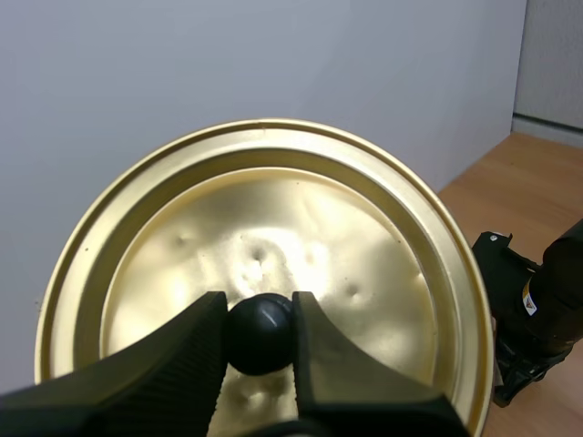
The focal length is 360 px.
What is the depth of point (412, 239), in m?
0.146
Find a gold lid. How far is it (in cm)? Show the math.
Pixel: (270, 205)
Opposite edges: (69, 238), (483, 289)
Span in pixels = √((483 - 69)² + (289 - 238)²) = 417 px
Real span ≈ 16.1 cm
Depth = focal length · real span / span in pixels = 360 · 16.1 / 417 = 13.9 cm
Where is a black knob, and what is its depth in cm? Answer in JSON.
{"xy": [258, 334], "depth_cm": 11.4}
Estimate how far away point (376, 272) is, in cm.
14.8
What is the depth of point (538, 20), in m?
0.564
